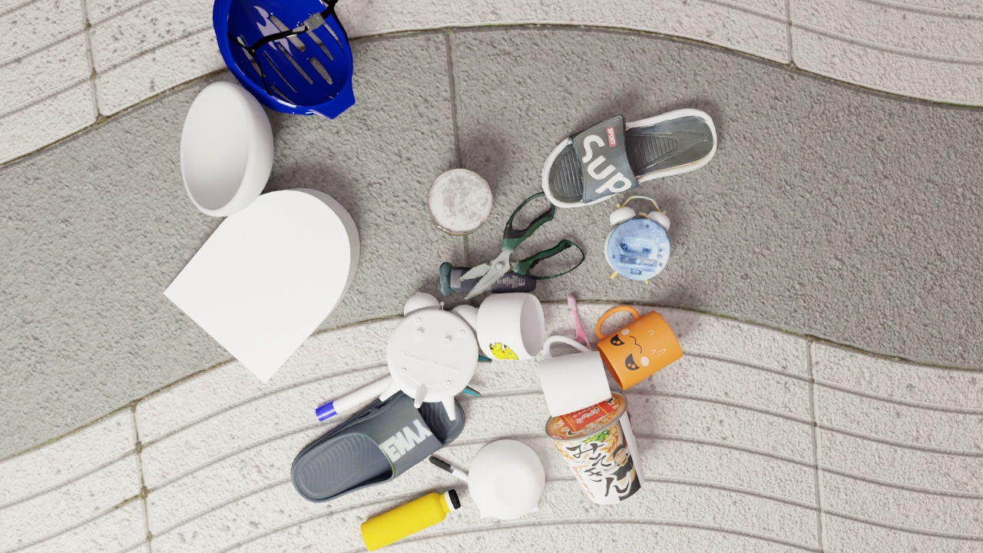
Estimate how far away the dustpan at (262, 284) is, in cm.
100.5
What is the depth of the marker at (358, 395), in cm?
102.1
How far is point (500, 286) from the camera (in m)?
0.985
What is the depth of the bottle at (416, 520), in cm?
102.2
